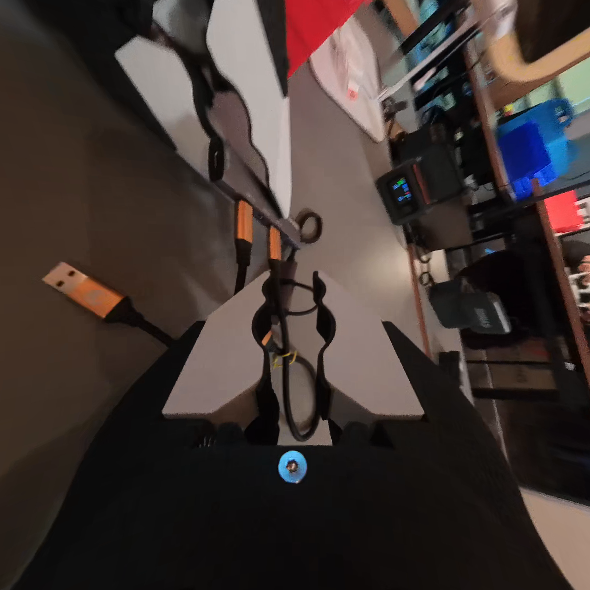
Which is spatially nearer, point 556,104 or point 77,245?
point 77,245

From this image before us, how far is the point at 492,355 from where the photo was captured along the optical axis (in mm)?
2747

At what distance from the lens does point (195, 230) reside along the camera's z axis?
164 millimetres

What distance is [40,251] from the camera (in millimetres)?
113

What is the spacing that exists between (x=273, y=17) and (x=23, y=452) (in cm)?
20.6

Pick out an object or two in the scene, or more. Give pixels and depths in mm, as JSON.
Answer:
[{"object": "lit screen", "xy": [402, 189], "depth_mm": 340}, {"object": "orange USB-A plug", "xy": [83, 290], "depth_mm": 115}, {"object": "hub", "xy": [255, 204], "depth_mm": 141}, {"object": "red box", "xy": [319, 29], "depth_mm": 191}]

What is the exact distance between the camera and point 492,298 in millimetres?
339

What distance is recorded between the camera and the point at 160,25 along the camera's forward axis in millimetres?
115

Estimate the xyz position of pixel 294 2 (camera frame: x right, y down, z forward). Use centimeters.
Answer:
(-0.1, -21.4, 18.1)

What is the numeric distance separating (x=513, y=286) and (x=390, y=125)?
139.6cm

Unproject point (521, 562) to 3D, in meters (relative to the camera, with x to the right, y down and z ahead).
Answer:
(0.036, 0.043, 0.040)

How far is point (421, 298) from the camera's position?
15.34 inches

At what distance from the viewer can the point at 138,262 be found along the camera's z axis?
0.454 feet

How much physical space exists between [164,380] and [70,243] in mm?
99

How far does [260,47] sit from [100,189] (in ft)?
0.349

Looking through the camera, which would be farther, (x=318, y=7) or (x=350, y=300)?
(x=318, y=7)

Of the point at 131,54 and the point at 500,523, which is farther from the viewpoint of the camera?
the point at 131,54

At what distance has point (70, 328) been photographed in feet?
0.377
